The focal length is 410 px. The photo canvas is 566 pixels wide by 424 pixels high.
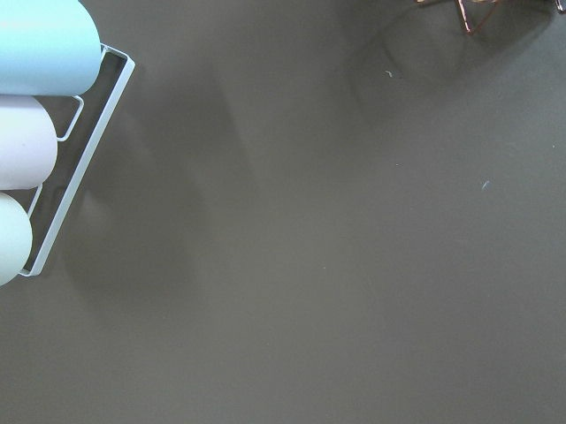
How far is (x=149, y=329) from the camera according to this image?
385mm

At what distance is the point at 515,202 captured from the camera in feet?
1.236

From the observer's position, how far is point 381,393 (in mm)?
371

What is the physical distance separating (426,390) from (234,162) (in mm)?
273

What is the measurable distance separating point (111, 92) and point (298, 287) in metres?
0.261

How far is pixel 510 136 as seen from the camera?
0.381 meters

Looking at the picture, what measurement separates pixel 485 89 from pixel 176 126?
0.965ft

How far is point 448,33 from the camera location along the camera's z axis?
0.390m

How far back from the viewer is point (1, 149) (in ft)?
0.907

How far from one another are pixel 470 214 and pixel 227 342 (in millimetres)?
253

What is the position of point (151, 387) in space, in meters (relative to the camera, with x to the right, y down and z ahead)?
(-0.122, 0.160, 0.381)

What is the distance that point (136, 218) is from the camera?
39.2cm

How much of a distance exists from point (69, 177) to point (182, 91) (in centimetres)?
13.8

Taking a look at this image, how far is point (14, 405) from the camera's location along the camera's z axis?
0.385 meters

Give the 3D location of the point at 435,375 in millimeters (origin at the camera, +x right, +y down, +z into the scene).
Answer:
(137, 146, 370)

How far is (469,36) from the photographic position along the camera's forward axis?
38.9 cm

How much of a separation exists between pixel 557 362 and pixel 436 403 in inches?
4.49

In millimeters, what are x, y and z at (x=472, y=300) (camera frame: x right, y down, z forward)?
(172, 78, 373)
